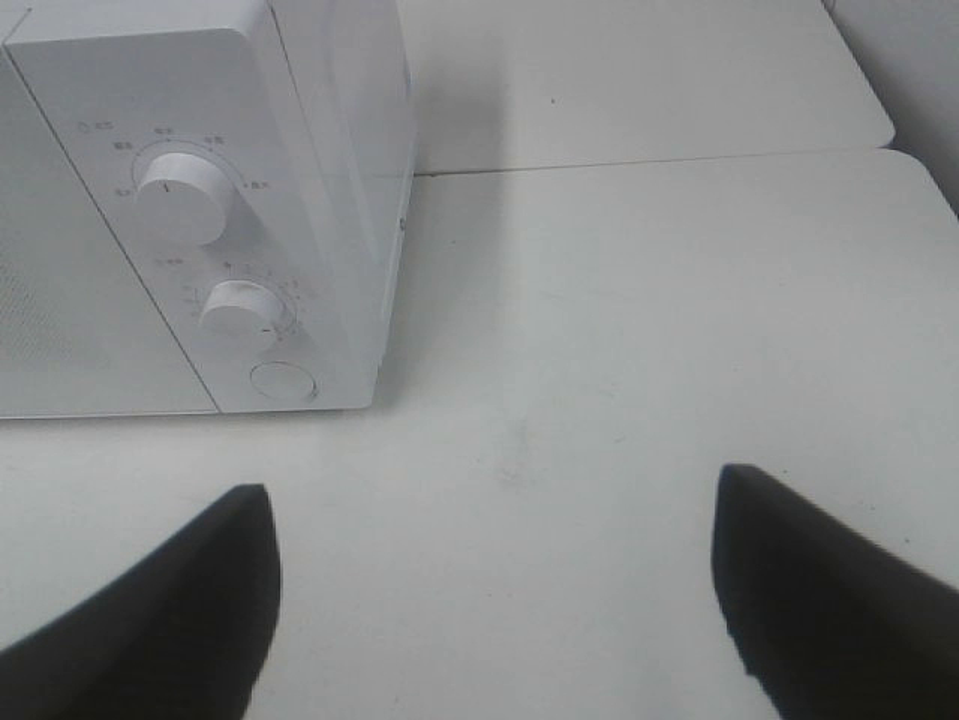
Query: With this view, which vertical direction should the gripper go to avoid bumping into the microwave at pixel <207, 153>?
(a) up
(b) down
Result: b
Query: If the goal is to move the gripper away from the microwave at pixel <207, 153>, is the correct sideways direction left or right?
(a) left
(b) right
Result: b
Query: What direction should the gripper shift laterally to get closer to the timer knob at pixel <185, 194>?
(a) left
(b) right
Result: a
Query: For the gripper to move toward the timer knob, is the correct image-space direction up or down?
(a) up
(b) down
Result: a
